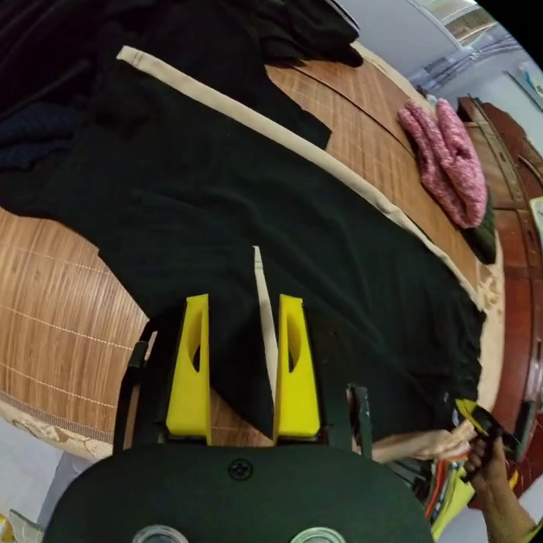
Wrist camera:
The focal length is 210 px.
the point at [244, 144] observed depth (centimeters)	26.7
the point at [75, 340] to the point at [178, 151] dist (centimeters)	24.0
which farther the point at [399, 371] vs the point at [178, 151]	point at [399, 371]
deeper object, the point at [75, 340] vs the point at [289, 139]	point at [289, 139]
